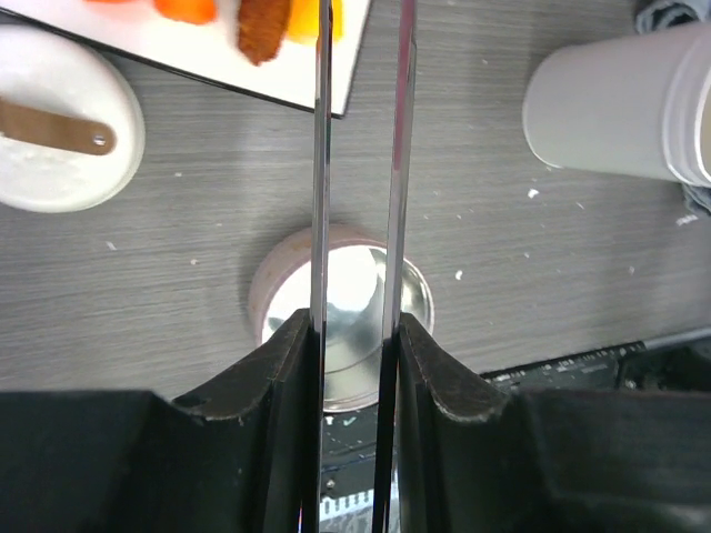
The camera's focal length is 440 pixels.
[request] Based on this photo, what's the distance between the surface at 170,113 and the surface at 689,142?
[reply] 333 millimetres
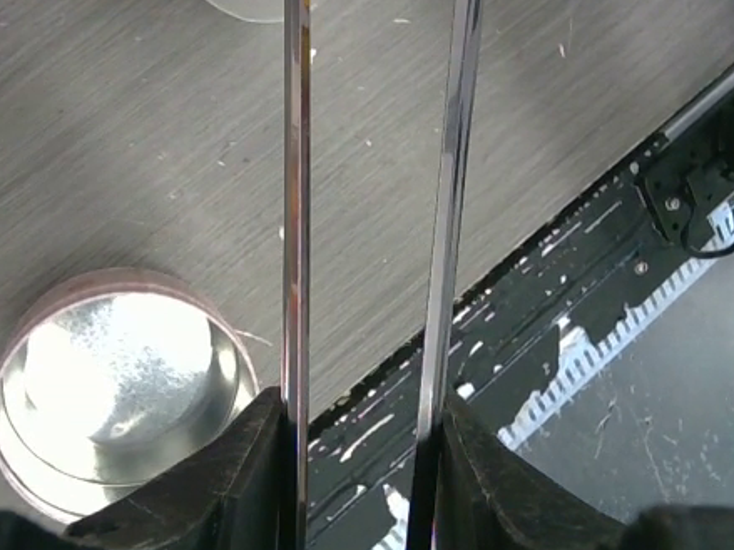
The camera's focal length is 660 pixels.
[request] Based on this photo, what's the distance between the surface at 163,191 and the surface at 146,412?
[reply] 135 millimetres
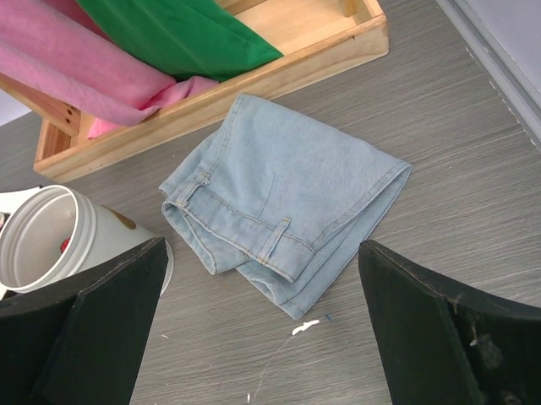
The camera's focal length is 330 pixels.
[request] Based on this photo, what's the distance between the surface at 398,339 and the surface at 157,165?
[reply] 464 millimetres
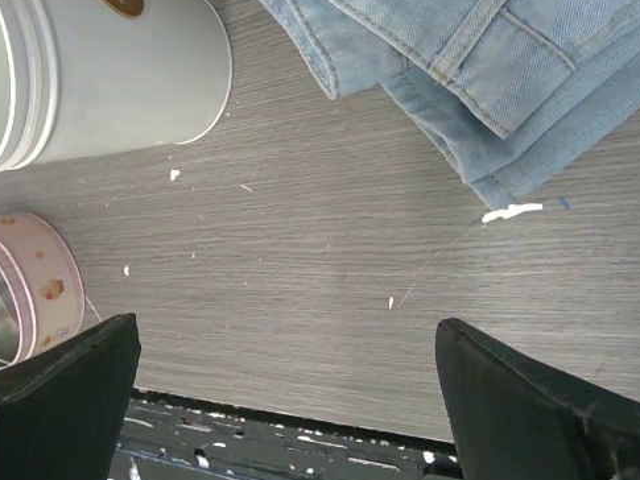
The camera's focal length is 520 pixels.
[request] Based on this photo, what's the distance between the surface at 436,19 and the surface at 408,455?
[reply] 271 millimetres
